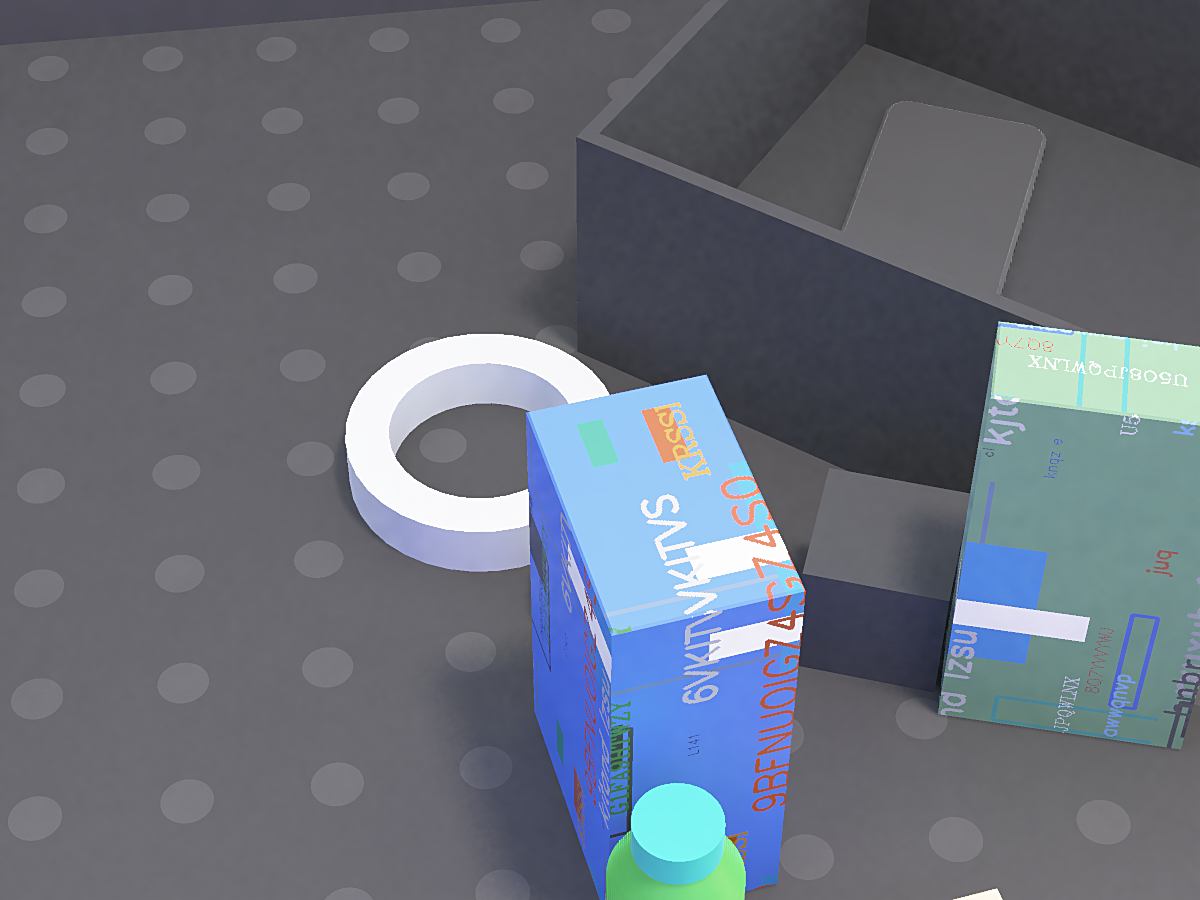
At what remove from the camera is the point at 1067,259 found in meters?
1.113

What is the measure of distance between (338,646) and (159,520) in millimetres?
101

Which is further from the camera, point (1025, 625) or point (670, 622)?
point (1025, 625)

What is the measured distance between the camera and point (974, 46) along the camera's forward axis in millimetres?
1183

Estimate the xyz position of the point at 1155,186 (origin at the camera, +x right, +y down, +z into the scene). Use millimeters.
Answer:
(256, -121, 1147)

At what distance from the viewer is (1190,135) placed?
1147 millimetres

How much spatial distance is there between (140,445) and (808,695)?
0.301 metres

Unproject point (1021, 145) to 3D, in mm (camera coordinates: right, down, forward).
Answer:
(195, -141, 1154)

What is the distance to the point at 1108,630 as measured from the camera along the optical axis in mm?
890

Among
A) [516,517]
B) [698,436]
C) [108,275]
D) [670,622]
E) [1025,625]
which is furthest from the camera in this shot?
[108,275]

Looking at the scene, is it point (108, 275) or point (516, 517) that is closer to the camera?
point (516, 517)

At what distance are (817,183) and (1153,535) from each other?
0.346m

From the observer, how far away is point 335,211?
1.138m

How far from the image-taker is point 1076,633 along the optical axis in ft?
2.935

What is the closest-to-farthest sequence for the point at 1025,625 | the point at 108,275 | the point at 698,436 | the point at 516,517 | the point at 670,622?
the point at 670,622 < the point at 698,436 < the point at 1025,625 < the point at 516,517 < the point at 108,275

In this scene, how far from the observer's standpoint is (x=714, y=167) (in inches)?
43.76

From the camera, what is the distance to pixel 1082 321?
1.086 metres

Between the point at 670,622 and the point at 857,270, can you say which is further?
the point at 857,270

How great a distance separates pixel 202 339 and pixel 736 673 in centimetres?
38.0

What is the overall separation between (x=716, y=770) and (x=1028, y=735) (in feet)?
0.537

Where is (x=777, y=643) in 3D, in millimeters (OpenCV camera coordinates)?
(56, 61, 787)

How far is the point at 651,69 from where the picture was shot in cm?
101.8

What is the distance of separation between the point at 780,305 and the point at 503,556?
148 mm
